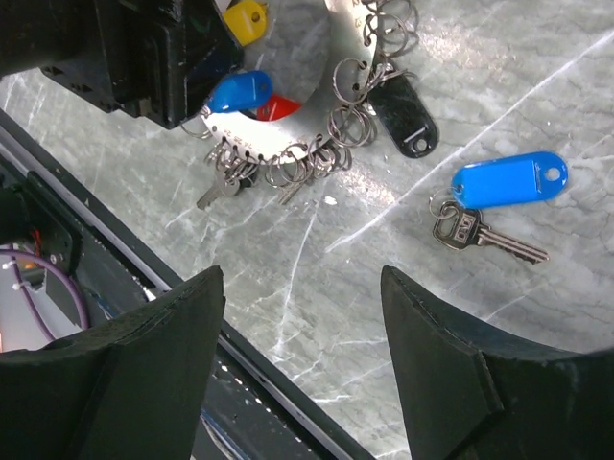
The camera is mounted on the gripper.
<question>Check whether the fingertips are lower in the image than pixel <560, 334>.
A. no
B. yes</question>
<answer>A</answer>
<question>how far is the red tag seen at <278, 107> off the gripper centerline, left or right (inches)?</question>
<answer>Left by 0.7 inches</answer>
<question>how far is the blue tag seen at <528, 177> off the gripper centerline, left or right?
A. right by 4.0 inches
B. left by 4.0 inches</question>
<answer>A</answer>
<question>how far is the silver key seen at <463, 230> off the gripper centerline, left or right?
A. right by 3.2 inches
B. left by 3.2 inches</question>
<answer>A</answer>
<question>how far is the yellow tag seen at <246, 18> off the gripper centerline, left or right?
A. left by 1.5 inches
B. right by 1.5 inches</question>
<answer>A</answer>
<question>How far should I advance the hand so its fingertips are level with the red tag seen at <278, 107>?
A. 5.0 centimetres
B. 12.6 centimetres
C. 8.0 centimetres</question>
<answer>B</answer>
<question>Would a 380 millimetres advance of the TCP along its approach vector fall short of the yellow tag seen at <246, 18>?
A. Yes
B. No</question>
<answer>B</answer>
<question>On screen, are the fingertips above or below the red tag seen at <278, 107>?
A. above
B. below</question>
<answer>B</answer>
